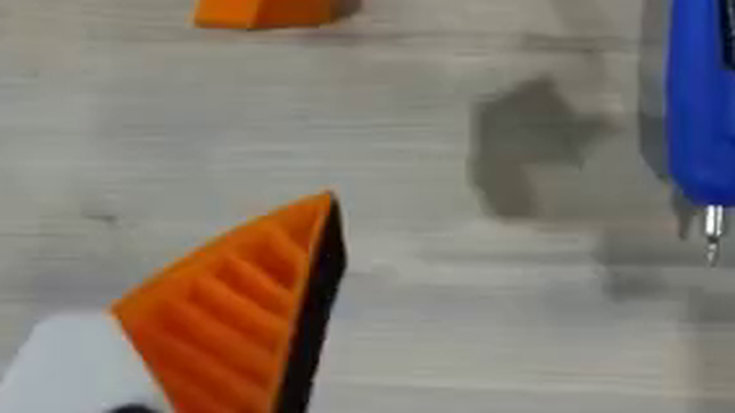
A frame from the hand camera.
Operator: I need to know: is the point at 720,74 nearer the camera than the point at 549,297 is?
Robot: yes
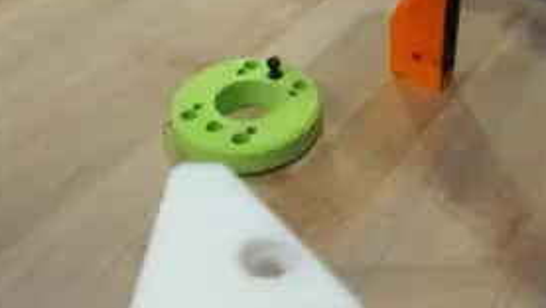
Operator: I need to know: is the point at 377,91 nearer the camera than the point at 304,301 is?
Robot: no
